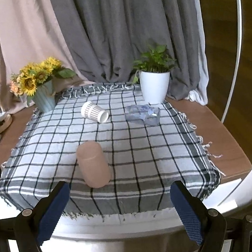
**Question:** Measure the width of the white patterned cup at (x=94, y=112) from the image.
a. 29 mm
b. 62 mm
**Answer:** b. 62 mm

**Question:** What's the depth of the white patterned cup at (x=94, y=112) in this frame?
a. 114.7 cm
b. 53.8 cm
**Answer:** b. 53.8 cm

